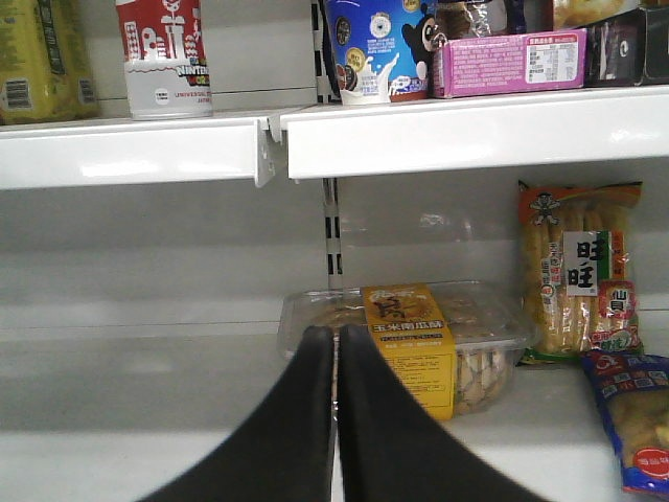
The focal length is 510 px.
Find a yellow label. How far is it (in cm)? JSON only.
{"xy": [410, 332], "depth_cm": 46.8}
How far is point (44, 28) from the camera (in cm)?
50.8
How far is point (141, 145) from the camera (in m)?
0.280
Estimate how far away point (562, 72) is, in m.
0.322
